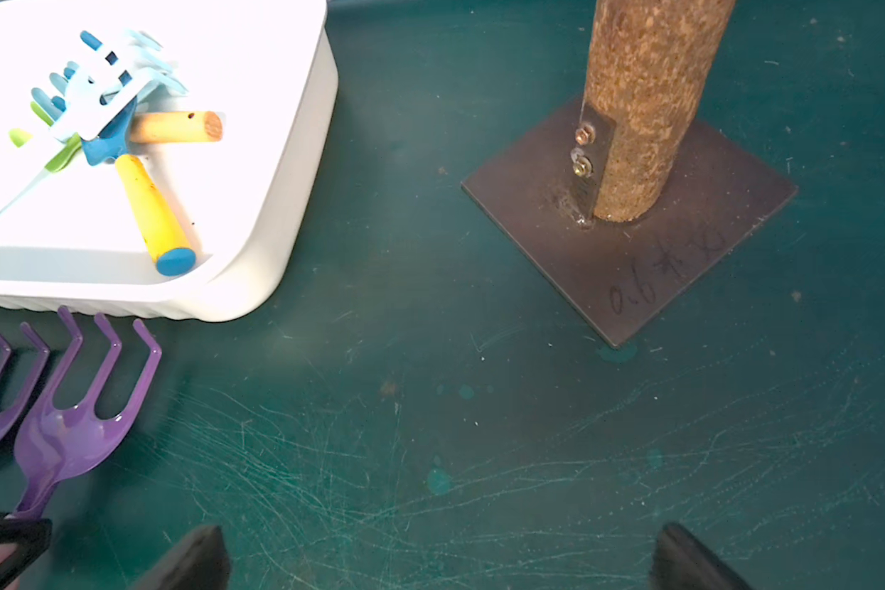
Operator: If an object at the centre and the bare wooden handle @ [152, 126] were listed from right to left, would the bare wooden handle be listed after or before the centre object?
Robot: After
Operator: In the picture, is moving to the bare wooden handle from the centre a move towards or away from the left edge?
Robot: Towards
